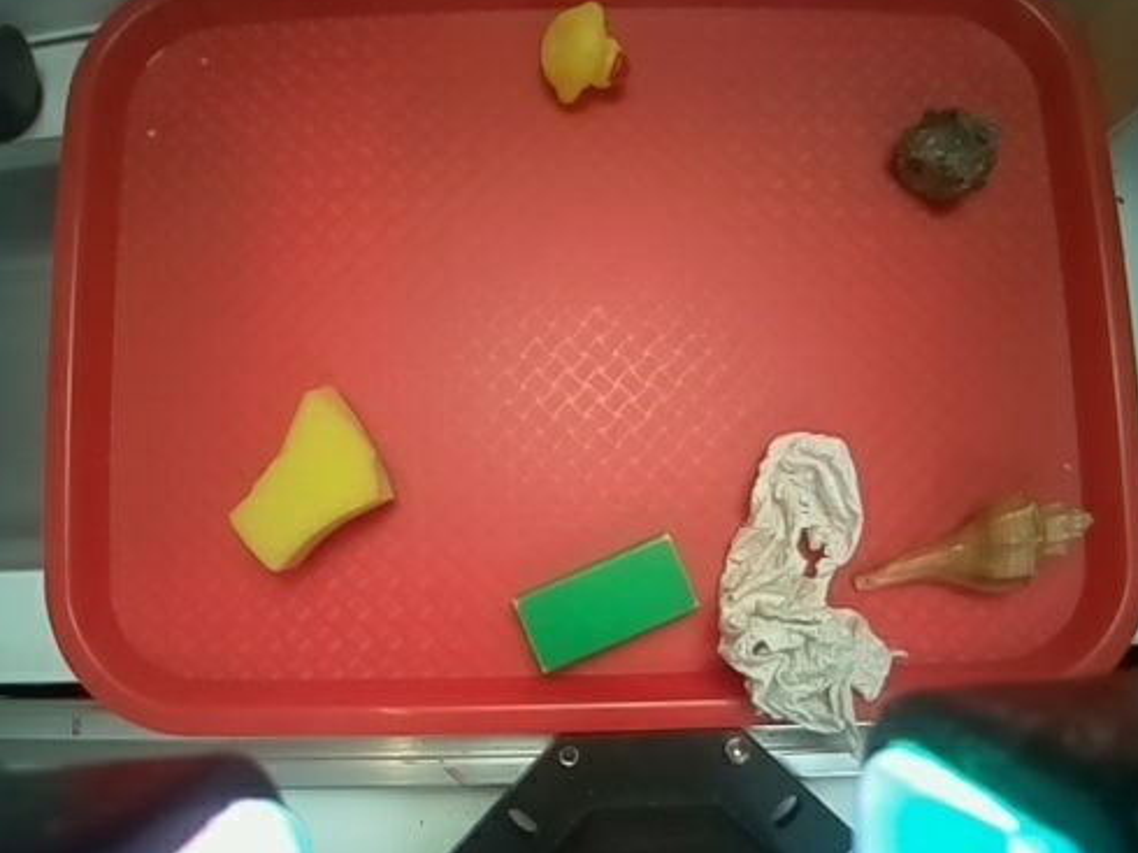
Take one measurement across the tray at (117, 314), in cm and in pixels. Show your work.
Physical span ≈ 41.3 cm
Edge pixels: (52, 350), (1129, 350)
Span in pixels = 1129 - 52 = 1077 px
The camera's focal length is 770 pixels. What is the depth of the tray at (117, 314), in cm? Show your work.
Distance = focal length · physical span / span in pixels = 770 · 41.3 / 1077 = 29.5 cm
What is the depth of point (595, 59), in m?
0.28
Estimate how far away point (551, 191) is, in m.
0.29
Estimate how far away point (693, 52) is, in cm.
30.0
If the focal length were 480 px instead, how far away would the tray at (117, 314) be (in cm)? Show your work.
Distance = focal length · physical span / span in pixels = 480 · 41.3 / 1077 = 18.4 cm
